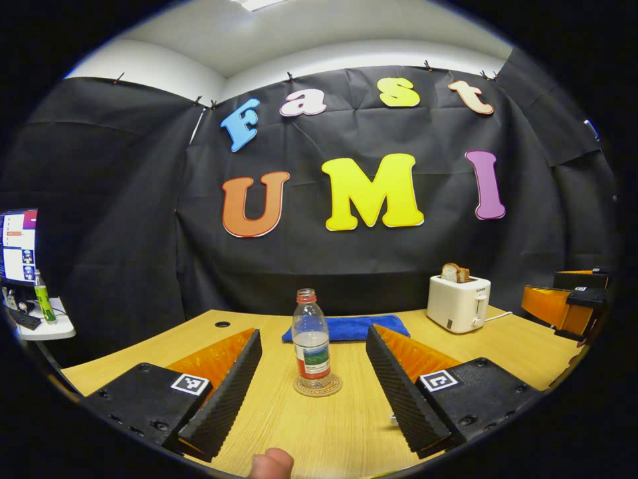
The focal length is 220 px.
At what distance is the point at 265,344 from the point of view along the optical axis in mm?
472

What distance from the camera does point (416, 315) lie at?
60.8cm

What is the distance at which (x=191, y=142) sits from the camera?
91.3 cm

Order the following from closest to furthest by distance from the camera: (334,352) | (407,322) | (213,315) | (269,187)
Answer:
(334,352), (407,322), (213,315), (269,187)

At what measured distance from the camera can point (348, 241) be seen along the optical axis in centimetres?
68.6

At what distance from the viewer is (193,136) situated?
3.027 ft

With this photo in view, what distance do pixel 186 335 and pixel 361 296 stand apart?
0.571 meters

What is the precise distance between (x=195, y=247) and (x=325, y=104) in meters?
0.915

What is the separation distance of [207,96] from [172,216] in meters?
0.973

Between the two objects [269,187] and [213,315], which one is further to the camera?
[269,187]

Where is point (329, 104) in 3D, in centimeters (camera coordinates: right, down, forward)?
(5.1, -68.0, 76.1)

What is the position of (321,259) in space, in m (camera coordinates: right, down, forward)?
(0.010, 0.075, 0.689)

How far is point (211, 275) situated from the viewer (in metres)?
0.774

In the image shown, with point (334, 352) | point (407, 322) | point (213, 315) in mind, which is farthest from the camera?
point (213, 315)

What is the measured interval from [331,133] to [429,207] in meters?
0.489

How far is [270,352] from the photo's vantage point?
0.433 meters

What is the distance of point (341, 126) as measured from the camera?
0.738 metres

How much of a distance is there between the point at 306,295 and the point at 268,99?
43.42 inches

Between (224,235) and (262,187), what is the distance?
0.259 meters

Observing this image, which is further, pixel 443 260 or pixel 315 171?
pixel 315 171

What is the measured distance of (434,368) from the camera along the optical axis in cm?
7.9

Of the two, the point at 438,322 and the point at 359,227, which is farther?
the point at 359,227

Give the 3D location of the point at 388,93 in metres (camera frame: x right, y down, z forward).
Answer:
(0.310, -0.735, 0.691)
